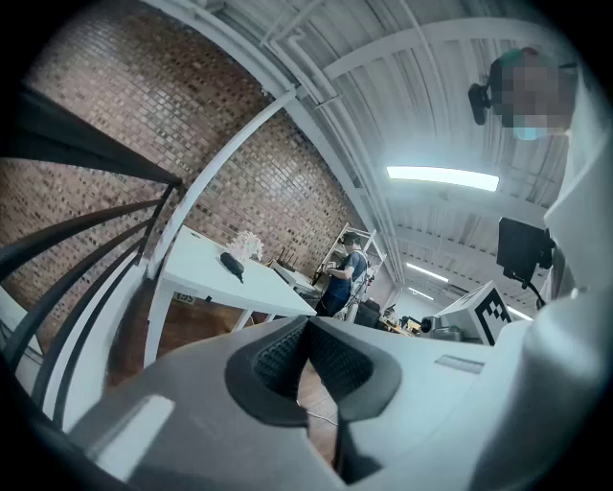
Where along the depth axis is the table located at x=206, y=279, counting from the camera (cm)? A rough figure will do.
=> 43 cm
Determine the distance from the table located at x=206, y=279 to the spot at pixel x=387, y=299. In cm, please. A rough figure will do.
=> 608 cm
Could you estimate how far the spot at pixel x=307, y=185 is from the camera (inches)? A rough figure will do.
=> 75 in
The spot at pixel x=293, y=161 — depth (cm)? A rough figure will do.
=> 167 cm
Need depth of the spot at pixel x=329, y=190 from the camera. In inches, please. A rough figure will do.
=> 86 in
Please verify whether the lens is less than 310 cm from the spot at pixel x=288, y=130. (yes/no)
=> yes
